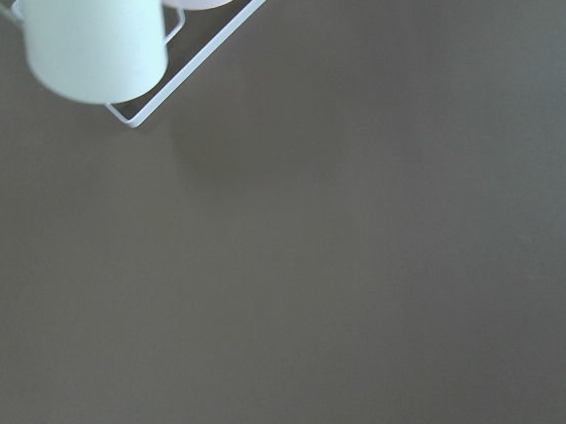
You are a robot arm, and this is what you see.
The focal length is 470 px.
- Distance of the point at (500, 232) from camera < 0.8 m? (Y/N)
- Y.
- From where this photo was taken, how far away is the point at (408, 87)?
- Around 0.360 m.
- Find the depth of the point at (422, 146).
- Around 0.353 m.
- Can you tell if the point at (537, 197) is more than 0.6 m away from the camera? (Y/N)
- N.
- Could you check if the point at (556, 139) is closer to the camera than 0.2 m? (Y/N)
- N.
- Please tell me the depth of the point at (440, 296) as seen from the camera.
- Around 0.340 m.
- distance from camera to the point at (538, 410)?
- Around 0.327 m.
